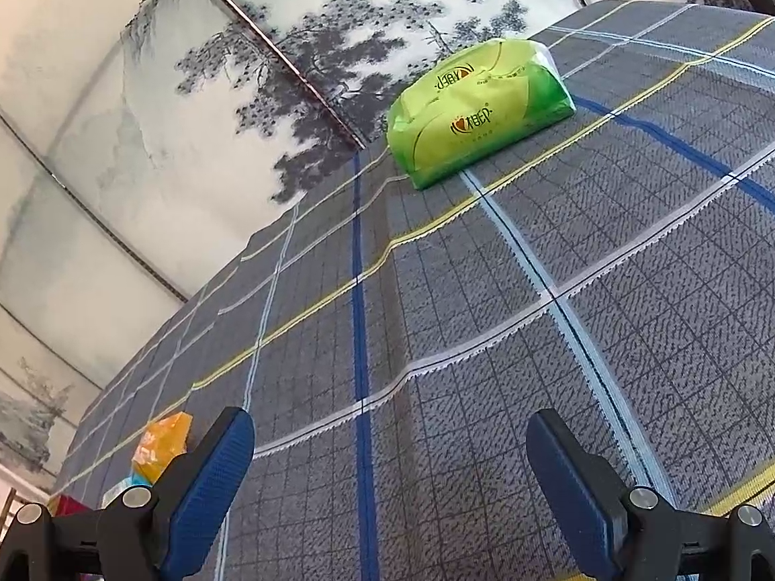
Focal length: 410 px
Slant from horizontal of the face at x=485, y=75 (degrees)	20
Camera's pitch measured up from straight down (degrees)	60
